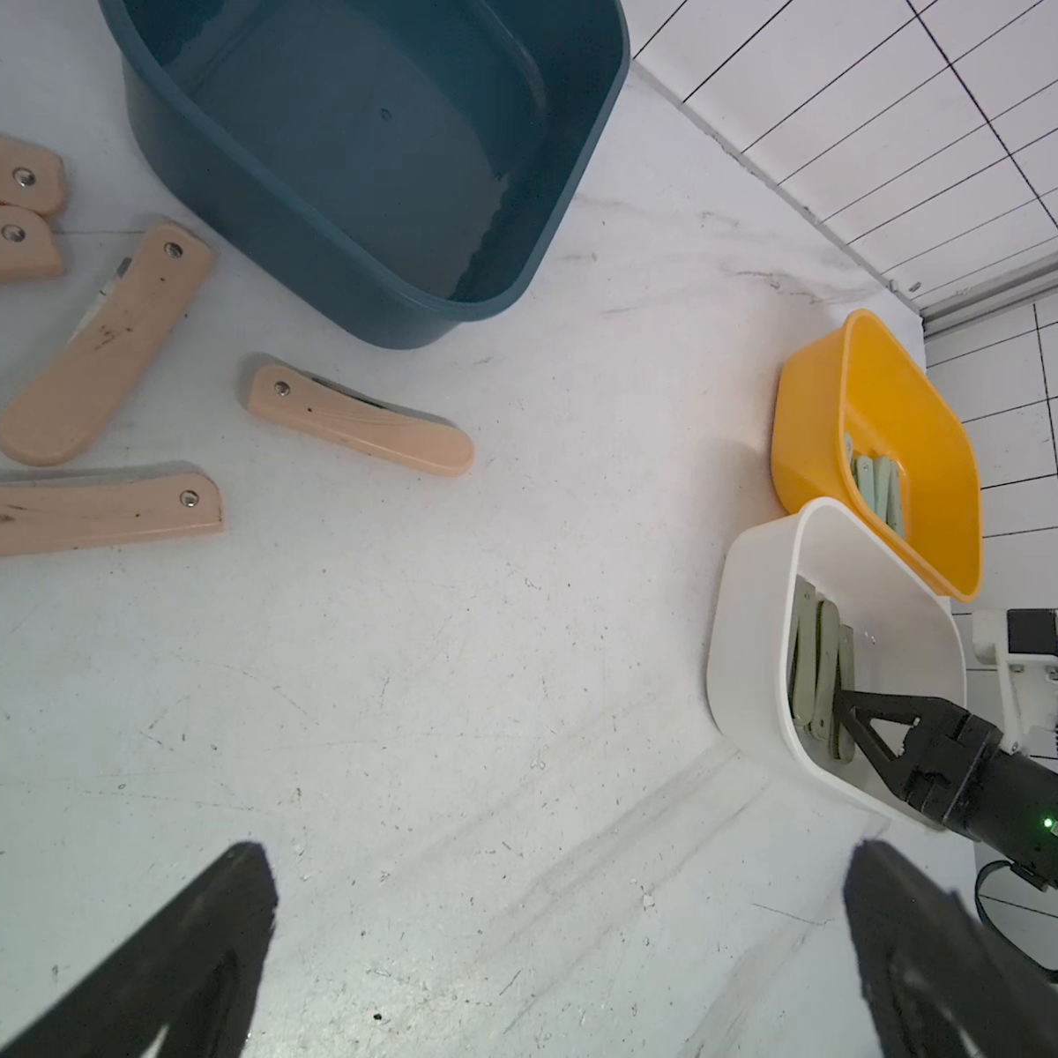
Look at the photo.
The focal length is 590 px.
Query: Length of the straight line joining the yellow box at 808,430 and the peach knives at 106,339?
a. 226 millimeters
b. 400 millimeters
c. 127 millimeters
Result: b
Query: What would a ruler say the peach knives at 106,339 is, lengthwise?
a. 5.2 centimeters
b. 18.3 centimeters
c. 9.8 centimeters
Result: c
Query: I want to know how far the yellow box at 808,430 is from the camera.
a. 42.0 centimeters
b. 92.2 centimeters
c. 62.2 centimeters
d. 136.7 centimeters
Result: a
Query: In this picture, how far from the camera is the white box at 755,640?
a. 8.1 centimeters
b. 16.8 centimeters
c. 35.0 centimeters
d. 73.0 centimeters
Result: c
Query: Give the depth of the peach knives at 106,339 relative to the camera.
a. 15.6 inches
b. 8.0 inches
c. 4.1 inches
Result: b
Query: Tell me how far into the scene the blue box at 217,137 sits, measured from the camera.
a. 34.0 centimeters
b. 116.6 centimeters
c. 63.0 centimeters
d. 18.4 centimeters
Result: d
